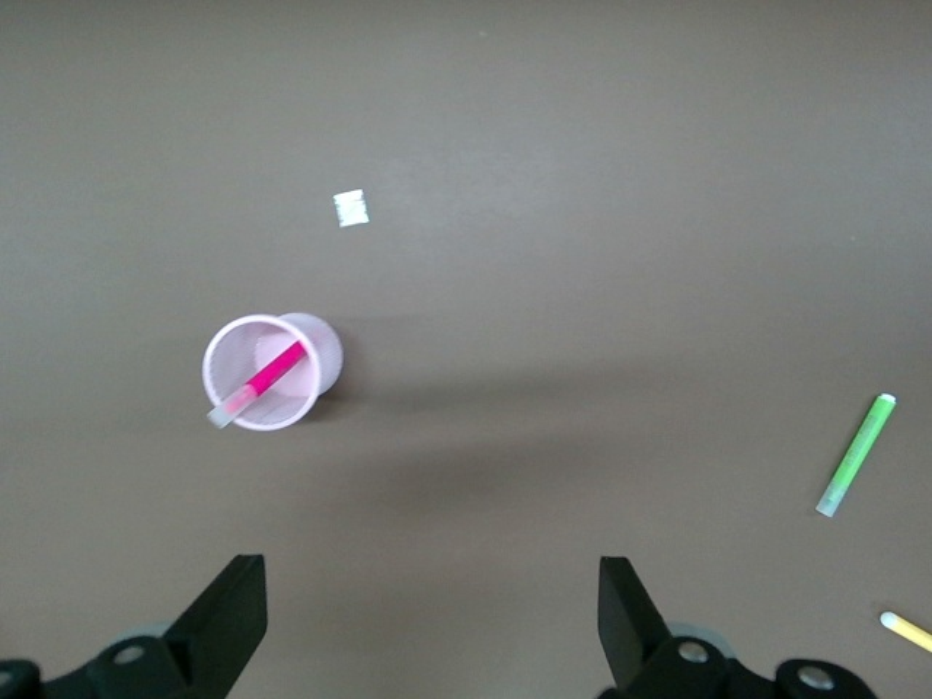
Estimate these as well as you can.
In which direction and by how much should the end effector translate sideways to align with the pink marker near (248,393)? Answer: Left: 0.162 metres.
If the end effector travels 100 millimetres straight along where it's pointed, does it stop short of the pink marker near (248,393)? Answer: Yes.
